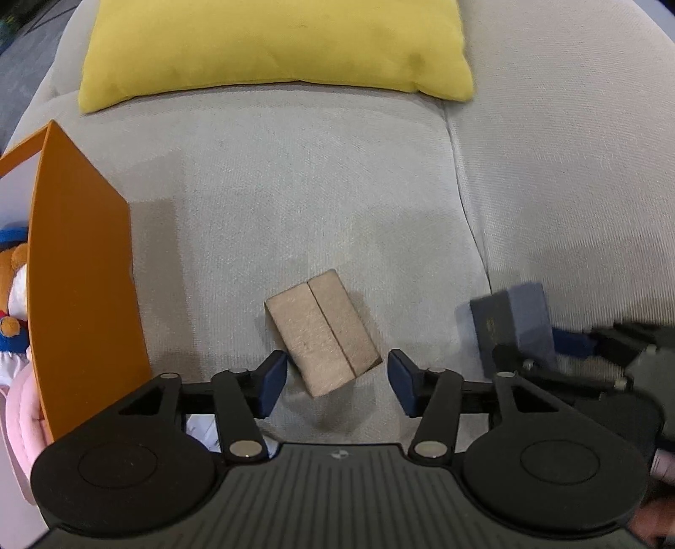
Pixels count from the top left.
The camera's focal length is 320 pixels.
1. From the camera's point of view, which is nearer: the spot at pixel <432, 61> or the small tan box located at <323, 334>?
the small tan box located at <323, 334>
2. Is the spot at pixel <355, 160> further away from the camera than the spot at pixel <495, 320>?
yes
3. Find the depth of the yellow cushion located at <274, 42>. In m, please.
roughly 0.213 m
4. Depth of the spot at pixel <531, 182> from the viewer? In m, please.
roughly 0.217 m
5. what is distance of the spot at pixel <427, 40> to the camera
In m, please.
roughly 0.224 m
6. Tell me the distance between the camera and the spot at pixel <332, 217>. In m, please.
roughly 0.244 m
7. how far between the yellow cushion located at <274, 42> and the small tan box located at <323, 334>
In m, please.
roughly 0.246 m
8. distance the spot at pixel <495, 320> and the spot at pixel <355, 160>
In m, please.
roughly 0.174 m
